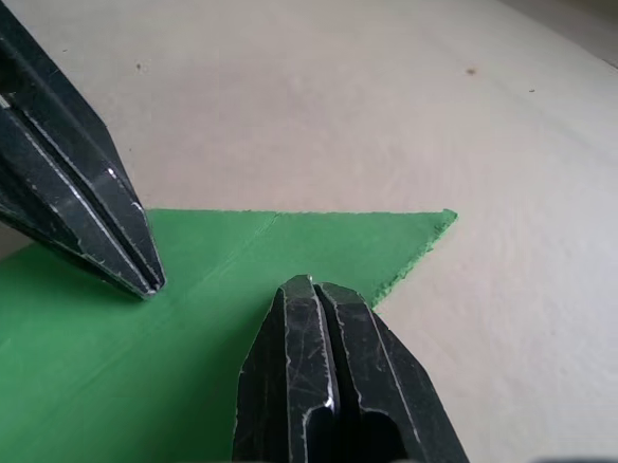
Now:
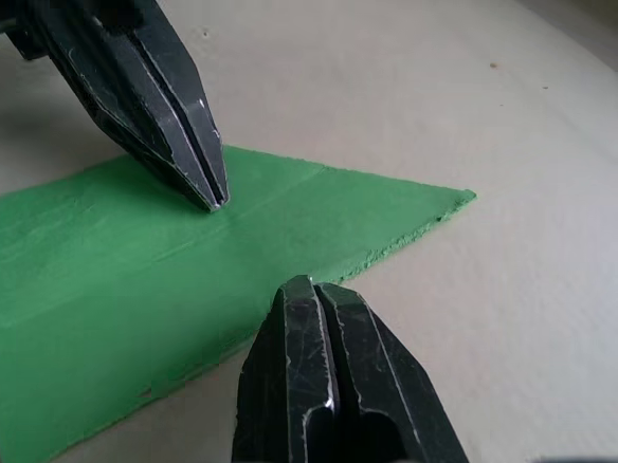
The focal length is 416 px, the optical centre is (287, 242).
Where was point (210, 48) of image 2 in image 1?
[144, 84]
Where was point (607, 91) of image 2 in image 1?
[600, 87]
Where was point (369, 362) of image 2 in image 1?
on the gripper
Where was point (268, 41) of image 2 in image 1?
[212, 70]
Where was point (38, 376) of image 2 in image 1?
out of view
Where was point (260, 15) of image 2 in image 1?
[202, 40]
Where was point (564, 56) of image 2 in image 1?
[547, 52]
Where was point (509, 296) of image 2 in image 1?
[519, 360]
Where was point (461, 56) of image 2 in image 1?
[433, 64]
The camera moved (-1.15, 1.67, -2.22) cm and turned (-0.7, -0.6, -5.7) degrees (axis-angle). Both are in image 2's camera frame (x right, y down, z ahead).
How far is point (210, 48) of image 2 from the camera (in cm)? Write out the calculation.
Same point in image 1: (144, 84)
Lens distortion: small
Corrected for the turn = (144, 84) rotated by (0.7, 0.6, 5.7) degrees = (165, 65)
Disparity in x = 165 - 210 = -45 px
Pixels from centre = 165 - 287 = -122 px
Depth = (focal length × move right - pixels from centre × move ahead) / disparity = (416 × (-1.15) - (-122) × (-2.22)) / (-45) = (-478.4 - 270.84) / (-45) = -749.24 / (-45) = 16.6 cm
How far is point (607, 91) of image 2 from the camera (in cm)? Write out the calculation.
Same point in image 1: (600, 87)
Lens distortion: small
Corrected for the turn = (600, 87) rotated by (0.7, 0.6, 5.7) degrees = (623, 112)
Disparity in y = 112 - 91 = 21 px
Pixels from centre = 112 - 242 = -130 px
Depth = (focal length × move down - pixels from centre × move ahead) / disparity = (416 × 1.67 - (-130) × (-2.22)) / 21 = (694.72 - 288.6) / 21 = 406.12 / 21 = 19.3 cm
